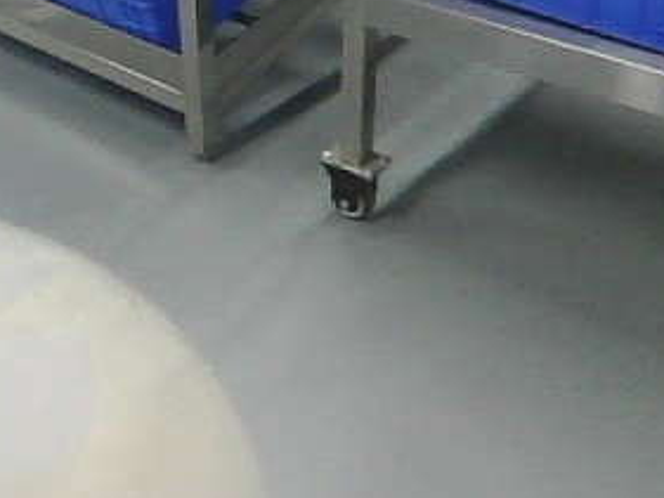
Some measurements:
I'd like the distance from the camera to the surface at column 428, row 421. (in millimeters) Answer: 1455
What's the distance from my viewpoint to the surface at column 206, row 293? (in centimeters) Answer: 164
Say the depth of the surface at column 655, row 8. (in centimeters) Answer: 142
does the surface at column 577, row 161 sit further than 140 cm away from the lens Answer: yep
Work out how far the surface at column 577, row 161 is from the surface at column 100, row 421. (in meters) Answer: 1.86
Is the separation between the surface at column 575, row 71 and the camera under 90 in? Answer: yep
